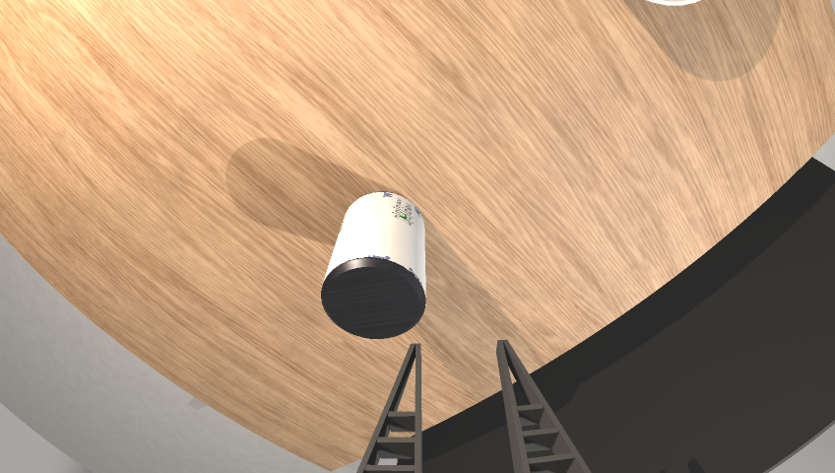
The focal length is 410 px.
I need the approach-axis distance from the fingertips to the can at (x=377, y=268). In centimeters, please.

11.9

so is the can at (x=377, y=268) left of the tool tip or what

yes

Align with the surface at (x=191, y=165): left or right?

left

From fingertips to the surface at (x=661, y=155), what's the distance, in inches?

12.3

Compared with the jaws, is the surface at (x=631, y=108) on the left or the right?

right

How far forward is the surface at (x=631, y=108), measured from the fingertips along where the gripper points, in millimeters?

230

